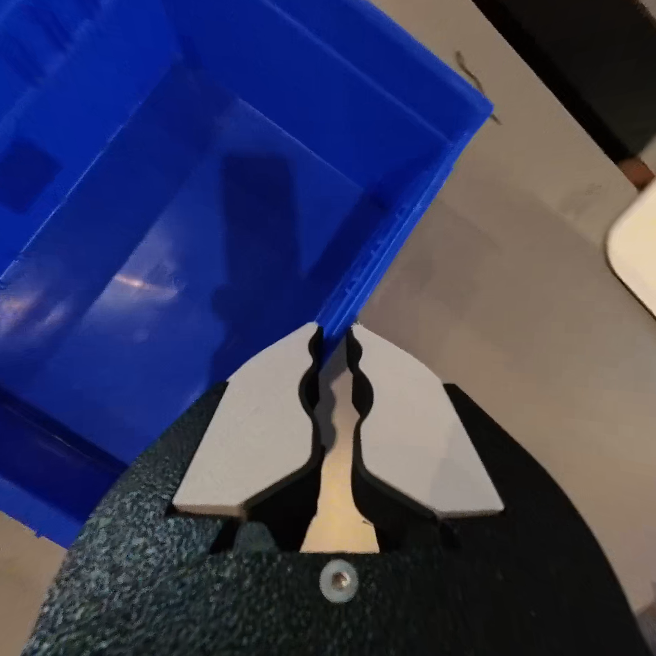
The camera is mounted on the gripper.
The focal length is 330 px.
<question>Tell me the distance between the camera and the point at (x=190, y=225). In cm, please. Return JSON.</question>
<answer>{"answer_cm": 23.6}</answer>
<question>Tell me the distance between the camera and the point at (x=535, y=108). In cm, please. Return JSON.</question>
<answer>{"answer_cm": 27.2}</answer>
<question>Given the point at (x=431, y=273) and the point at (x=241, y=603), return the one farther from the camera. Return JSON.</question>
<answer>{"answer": "point at (x=431, y=273)"}</answer>
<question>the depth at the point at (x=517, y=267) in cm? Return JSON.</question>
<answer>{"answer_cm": 25.9}</answer>
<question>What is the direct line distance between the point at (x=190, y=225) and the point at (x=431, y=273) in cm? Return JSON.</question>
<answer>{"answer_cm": 17.7}</answer>
